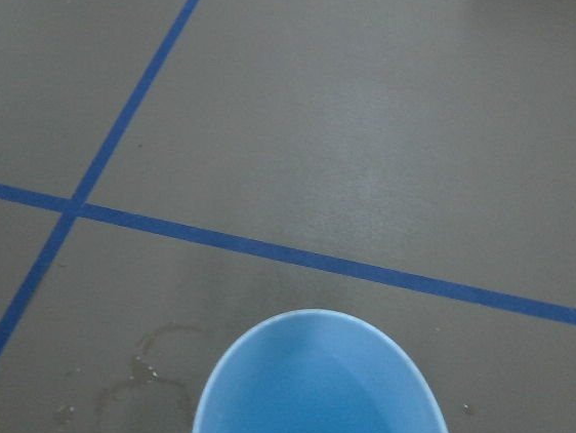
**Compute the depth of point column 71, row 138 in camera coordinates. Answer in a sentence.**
Along the camera's viewing axis, point column 71, row 138 is 32.1cm out.

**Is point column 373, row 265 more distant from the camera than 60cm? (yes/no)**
no

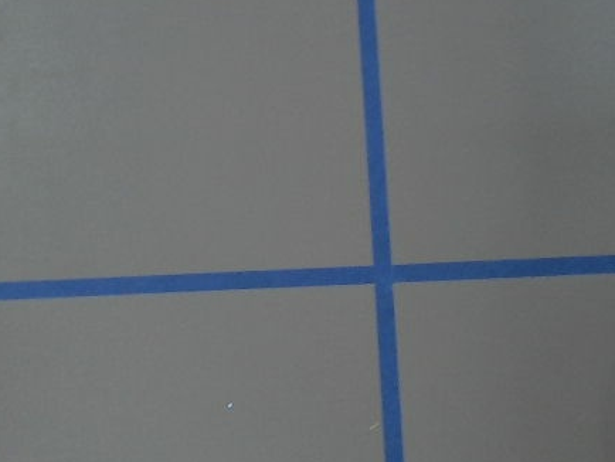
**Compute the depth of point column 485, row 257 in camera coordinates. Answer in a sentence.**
Along the camera's viewing axis, point column 485, row 257 is 35.9cm out.

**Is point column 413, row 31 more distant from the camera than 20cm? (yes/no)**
yes

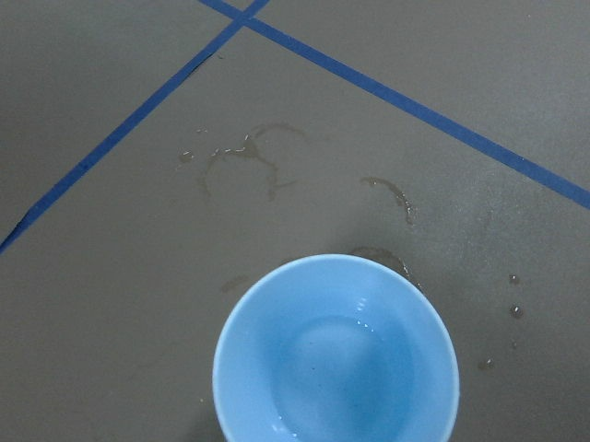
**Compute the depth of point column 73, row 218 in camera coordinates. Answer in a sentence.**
Along the camera's viewing axis, point column 73, row 218 is 26.3cm out.

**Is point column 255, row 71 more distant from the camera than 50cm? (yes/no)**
no

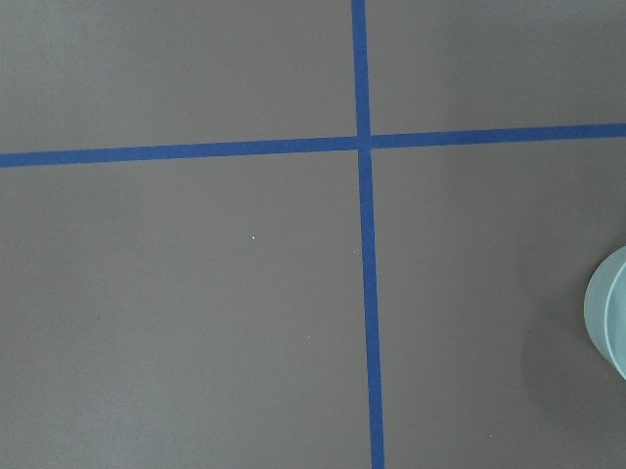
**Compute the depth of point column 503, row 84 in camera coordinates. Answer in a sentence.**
Along the camera's viewing axis, point column 503, row 84 is 33.8cm out.

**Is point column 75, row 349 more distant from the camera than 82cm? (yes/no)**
no

